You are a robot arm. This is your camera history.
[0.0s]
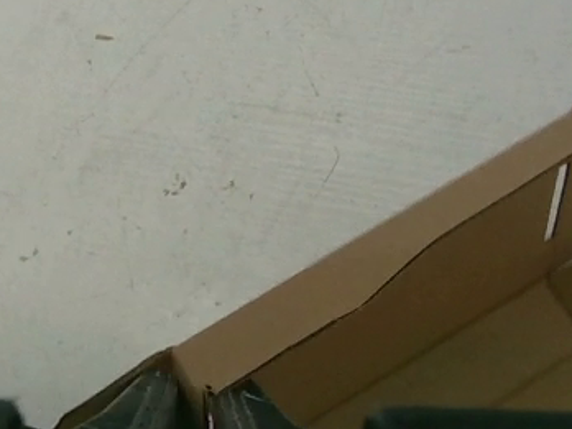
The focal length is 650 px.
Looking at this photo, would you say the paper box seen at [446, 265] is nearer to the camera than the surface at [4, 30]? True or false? True
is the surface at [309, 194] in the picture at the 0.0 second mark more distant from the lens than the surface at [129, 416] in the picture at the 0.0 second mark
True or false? True
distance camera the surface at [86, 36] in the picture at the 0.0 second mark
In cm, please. 34
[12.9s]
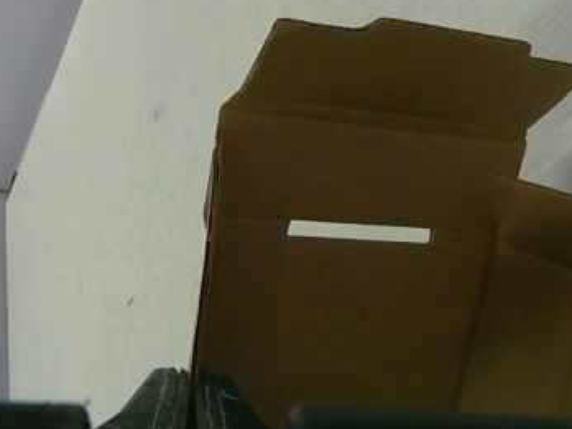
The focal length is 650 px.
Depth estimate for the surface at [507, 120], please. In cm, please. 16
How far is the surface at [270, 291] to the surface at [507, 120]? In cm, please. 7
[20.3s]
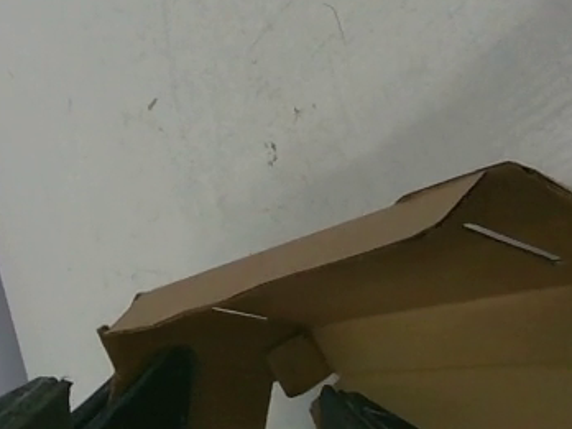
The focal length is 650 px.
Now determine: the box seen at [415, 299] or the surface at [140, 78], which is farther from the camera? surface at [140, 78]
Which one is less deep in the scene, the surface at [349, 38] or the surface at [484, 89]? surface at [484, 89]
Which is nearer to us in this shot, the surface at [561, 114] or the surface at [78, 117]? surface at [561, 114]
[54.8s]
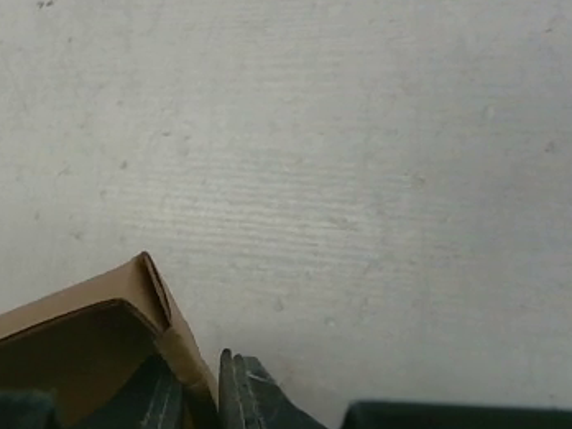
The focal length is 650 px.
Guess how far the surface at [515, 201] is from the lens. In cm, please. 21
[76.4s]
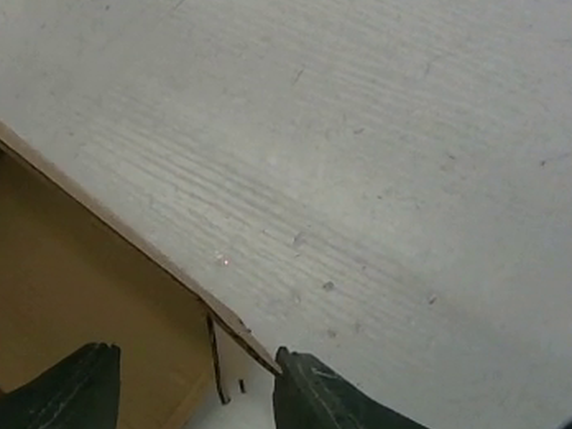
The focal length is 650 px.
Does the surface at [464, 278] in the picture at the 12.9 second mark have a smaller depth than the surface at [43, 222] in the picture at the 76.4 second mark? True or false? True
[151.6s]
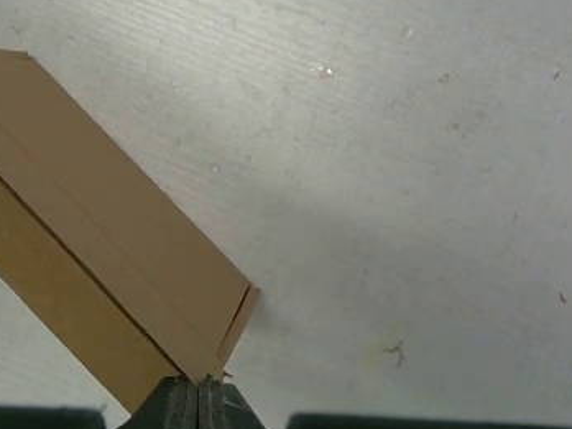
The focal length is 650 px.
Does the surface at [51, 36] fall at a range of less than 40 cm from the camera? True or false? True
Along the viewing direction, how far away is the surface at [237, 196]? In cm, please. 24
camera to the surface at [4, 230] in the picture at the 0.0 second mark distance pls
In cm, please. 30
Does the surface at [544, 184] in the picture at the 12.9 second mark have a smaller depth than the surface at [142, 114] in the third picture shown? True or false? True
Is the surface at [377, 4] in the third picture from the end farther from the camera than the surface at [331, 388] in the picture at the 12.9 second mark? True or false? True
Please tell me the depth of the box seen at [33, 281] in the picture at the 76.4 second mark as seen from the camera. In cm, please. 26
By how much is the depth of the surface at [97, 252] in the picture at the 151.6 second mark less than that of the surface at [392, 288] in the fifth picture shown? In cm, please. 8
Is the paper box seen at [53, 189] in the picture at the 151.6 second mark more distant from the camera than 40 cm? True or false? False
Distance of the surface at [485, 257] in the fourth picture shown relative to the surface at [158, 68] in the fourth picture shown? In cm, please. 13
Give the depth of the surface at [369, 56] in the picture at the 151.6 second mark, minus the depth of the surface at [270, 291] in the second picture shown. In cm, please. 8
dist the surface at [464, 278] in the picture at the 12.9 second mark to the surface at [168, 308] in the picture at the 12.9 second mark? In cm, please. 22
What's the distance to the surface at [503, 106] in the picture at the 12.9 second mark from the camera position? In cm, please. 16
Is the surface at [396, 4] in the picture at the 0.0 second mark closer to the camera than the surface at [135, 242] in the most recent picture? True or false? False
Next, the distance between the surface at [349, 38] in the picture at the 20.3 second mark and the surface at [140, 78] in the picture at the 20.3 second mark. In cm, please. 16
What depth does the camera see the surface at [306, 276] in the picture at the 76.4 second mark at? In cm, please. 26
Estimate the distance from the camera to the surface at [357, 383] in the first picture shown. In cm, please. 22
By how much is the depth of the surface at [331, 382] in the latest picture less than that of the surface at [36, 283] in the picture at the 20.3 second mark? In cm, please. 33
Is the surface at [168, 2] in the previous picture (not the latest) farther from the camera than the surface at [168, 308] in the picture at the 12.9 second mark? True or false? False
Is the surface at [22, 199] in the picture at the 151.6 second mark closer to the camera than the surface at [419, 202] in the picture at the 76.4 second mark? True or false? True
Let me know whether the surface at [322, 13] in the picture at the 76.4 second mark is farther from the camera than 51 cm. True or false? False
